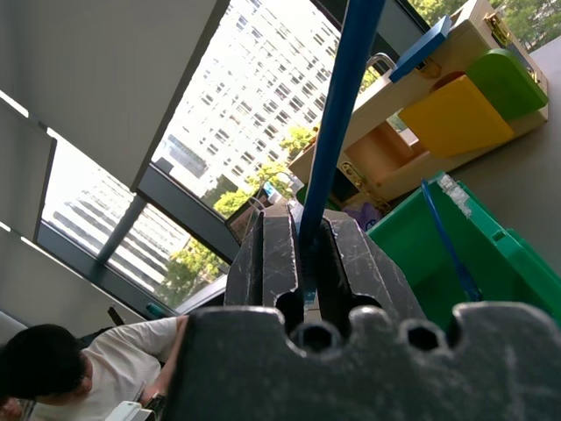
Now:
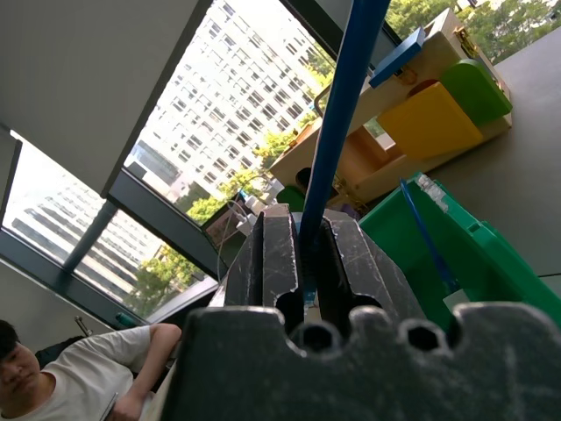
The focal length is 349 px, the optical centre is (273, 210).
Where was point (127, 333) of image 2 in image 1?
[155, 324]
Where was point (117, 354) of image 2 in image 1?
[146, 344]
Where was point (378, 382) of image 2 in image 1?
on the gripper
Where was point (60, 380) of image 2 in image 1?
[95, 367]
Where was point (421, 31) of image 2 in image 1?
[446, 19]
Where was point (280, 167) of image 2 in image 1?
[298, 164]
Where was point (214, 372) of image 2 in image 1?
on the gripper
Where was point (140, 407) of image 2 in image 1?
hidden
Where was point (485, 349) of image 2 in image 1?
on the gripper
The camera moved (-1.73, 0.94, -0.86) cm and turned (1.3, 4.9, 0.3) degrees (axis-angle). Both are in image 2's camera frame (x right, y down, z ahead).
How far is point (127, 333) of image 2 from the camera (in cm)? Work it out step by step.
Same point in image 1: (155, 324)
Lens distortion: small
With the camera's turn undone = (155, 324) rotated by (-1.3, -4.9, -0.3) degrees = (120, 338)
Parallax in x = 120 - 127 = -7 px, too small to triangulate
Depth by eye ≈ 117.8 cm
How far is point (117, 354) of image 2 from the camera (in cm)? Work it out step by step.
Same point in image 1: (146, 344)
Lens distortion: small
With the camera's turn undone = (146, 344) rotated by (-1.3, -4.9, -0.3) degrees = (110, 359)
Parallax in x = 110 - 117 = -7 px, too small to triangulate
Depth by eye ≈ 112.0 cm
